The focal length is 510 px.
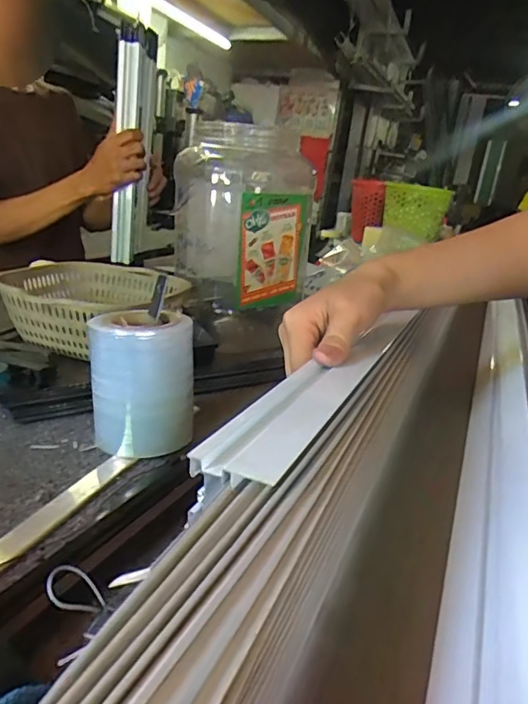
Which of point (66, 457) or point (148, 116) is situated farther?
point (148, 116)

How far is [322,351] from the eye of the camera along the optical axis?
33.5 centimetres

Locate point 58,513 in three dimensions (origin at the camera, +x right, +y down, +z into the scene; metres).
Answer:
(-0.132, 0.104, 0.331)

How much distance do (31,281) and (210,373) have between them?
270 mm

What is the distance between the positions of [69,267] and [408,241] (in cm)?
109.0

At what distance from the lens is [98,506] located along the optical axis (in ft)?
1.13

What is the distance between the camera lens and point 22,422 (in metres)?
0.44

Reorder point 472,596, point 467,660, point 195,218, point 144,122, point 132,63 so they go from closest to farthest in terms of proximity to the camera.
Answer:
point 467,660 < point 472,596 < point 195,218 < point 132,63 < point 144,122

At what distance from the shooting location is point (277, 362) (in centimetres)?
64.2

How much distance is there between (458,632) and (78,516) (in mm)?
232

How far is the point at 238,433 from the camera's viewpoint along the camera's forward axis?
24.0 cm

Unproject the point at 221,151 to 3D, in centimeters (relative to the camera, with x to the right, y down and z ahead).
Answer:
(-5.1, -23.8, 61.2)

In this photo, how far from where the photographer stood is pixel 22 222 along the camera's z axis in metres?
1.04

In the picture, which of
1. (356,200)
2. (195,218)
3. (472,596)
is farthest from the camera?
(356,200)

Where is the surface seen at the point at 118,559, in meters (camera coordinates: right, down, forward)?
(-0.081, 0.116, 0.288)

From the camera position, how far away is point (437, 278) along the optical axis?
0.44 metres

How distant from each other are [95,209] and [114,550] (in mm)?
1078

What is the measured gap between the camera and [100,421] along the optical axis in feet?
1.33

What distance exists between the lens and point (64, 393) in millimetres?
488

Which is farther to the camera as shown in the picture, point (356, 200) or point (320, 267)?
point (356, 200)

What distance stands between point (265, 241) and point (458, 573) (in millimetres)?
457

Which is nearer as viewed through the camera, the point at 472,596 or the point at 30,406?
the point at 472,596

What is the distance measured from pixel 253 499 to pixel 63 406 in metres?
0.33
